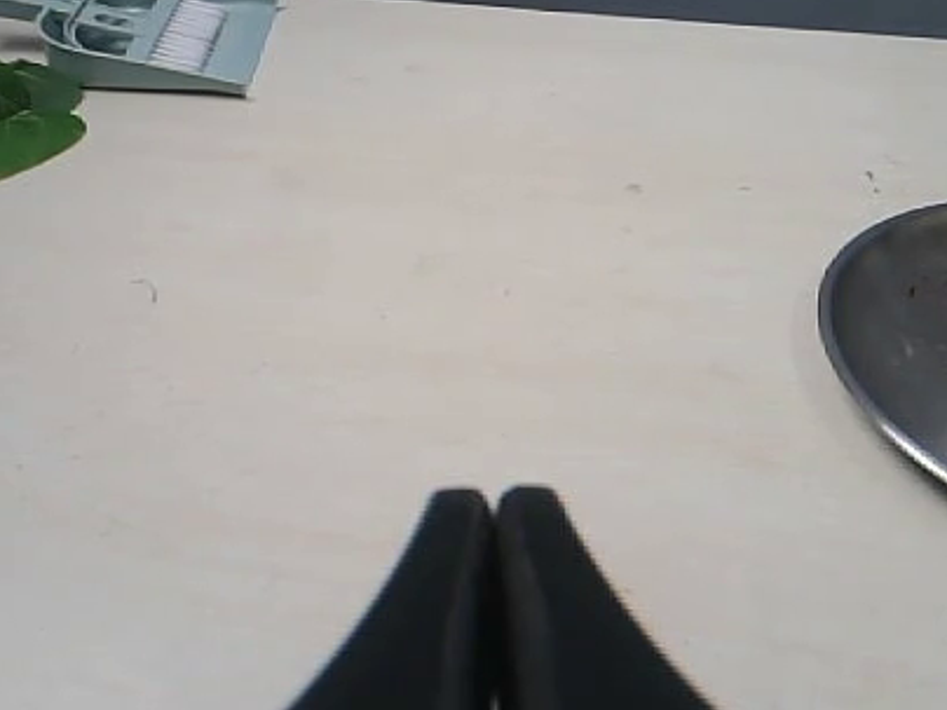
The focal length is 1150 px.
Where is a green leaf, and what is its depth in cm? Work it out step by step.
Position in the image: (52, 92)
Endpoints: (19, 77), (76, 105)
Span in pixels = √((76 - 19)² + (105 - 77)²) = 64 px
Physical span ≈ 3.1 cm
Depth = focal length × physical span / span in pixels = 1150 × 3.1 / 64 = 55.7 cm
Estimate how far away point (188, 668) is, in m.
0.309
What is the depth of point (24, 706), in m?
0.300
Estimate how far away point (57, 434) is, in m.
0.384
